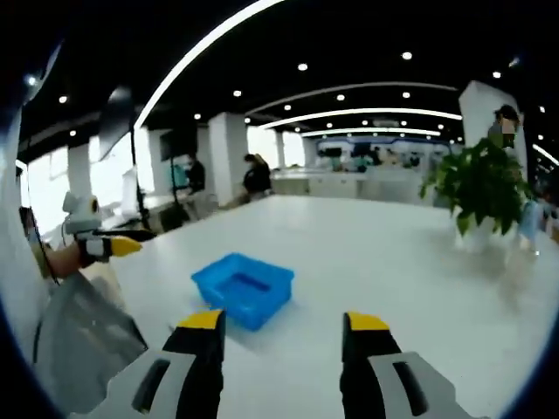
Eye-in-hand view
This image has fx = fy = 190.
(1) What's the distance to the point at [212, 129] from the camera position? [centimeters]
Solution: 365.6 centimeters
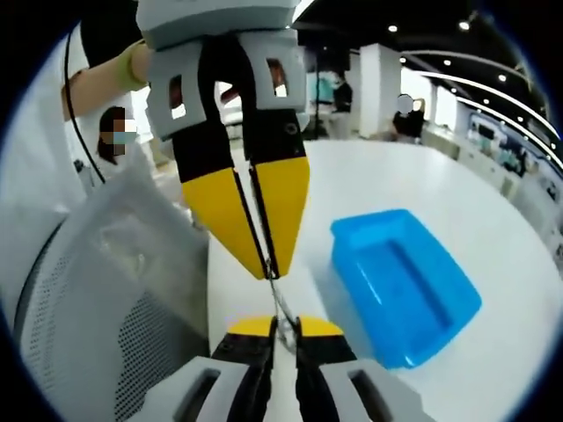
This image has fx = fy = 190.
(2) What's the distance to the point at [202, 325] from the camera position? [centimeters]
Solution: 18.0 centimeters
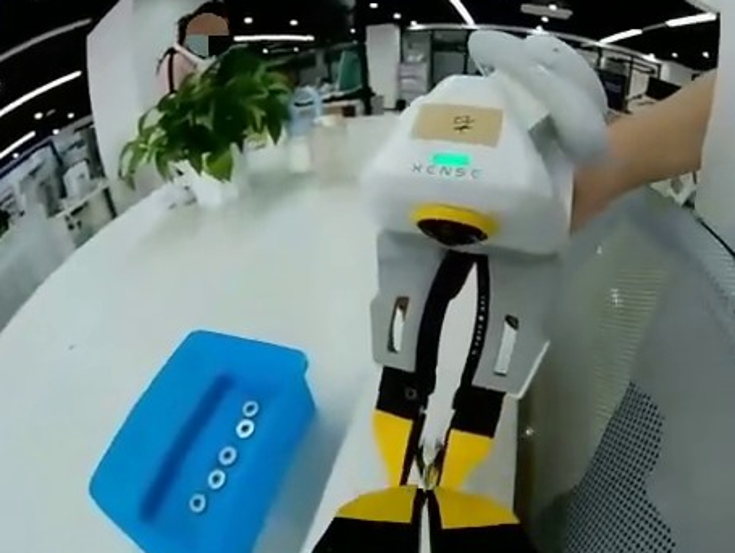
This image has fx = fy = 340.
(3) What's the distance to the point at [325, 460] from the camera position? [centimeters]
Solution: 21.0 centimeters
